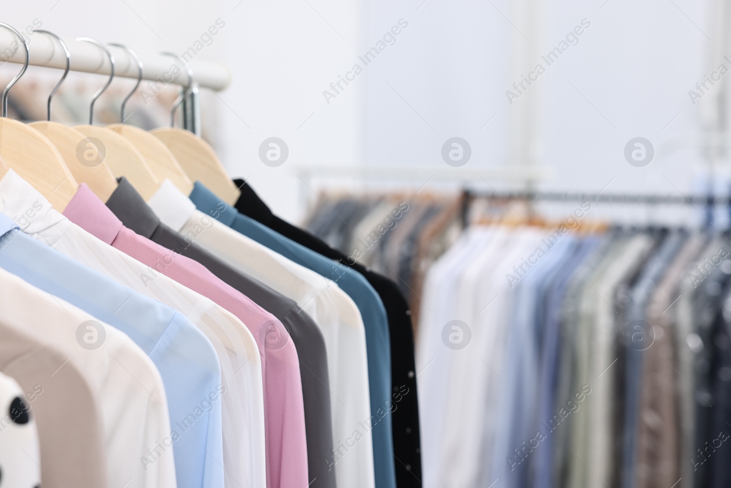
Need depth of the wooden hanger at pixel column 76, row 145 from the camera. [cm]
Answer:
109.5
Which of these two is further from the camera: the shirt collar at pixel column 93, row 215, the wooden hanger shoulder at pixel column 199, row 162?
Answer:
wooden hanger shoulder
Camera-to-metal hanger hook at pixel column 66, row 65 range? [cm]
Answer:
109.7
